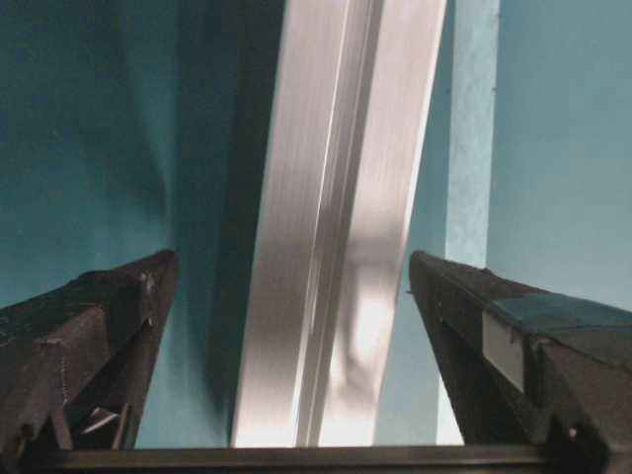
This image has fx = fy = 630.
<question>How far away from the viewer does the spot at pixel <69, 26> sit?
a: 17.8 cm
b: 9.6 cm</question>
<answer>a</answer>
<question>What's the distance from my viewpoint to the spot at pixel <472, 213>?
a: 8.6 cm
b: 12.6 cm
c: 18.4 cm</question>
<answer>c</answer>
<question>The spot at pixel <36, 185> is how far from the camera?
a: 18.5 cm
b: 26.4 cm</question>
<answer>a</answer>
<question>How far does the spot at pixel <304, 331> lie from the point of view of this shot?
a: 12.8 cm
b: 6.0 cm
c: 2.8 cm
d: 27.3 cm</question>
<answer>a</answer>
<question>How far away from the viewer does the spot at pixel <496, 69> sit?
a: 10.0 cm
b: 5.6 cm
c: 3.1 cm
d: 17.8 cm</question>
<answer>d</answer>
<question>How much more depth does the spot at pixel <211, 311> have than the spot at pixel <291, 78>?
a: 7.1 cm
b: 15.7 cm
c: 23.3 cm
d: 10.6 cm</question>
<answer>a</answer>
